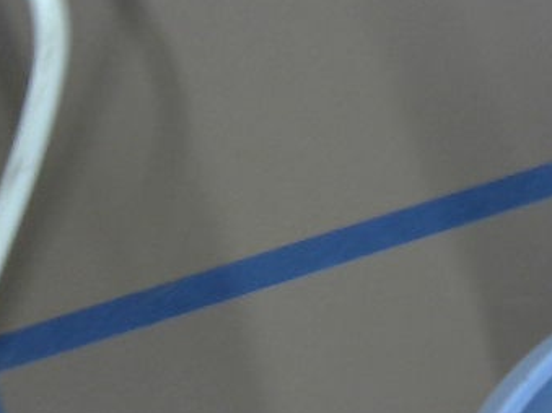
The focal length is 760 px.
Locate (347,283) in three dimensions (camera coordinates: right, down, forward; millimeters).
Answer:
(23, 25, 245)

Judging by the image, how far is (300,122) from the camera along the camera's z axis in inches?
9.74

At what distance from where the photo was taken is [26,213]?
0.813 ft

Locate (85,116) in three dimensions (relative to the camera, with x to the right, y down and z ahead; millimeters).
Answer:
(-60, -29, 249)

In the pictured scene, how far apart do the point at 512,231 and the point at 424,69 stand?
62mm

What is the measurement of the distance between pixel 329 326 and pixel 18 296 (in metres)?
0.097

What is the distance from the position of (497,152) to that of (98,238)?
0.132 meters

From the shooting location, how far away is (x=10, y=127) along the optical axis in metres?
0.249

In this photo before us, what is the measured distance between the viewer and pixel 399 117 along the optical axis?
246 millimetres

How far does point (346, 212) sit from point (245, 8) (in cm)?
7.4

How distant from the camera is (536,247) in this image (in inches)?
9.60

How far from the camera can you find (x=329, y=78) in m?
0.248

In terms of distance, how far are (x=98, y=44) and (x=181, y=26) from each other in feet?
0.088

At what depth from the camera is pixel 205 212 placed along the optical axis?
0.247m

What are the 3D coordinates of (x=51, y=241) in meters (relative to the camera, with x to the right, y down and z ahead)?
(-0.070, 0.011, 0.248)

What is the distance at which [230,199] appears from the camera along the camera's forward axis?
0.811 feet

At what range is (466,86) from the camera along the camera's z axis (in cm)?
24.6
